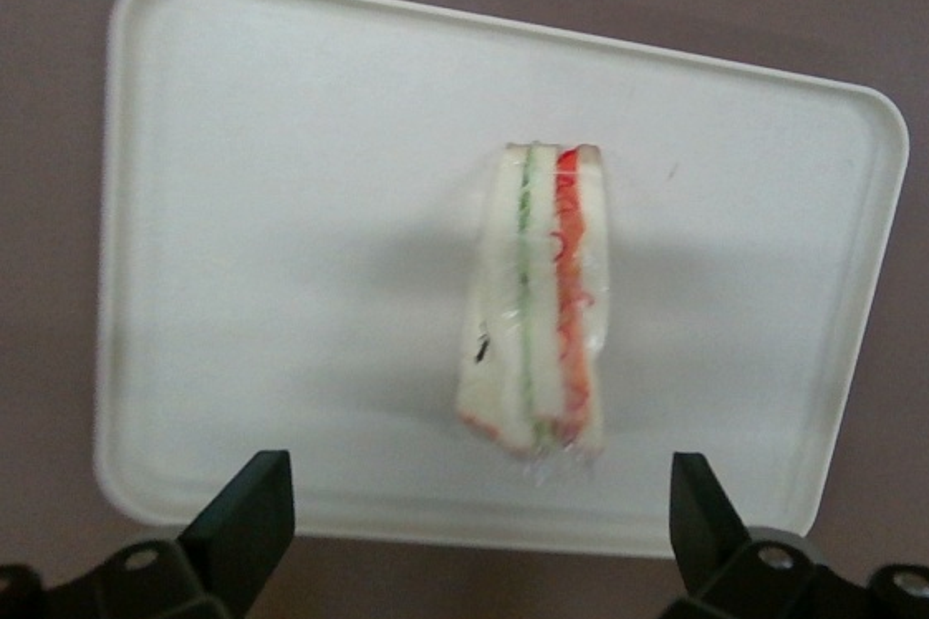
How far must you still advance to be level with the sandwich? 12.3 centimetres
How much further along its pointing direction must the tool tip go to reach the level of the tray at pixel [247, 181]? 15.0 centimetres
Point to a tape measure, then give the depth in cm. not in frame
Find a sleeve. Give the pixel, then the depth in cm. no sleeve visible
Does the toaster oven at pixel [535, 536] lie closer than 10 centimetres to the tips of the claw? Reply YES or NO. not visible
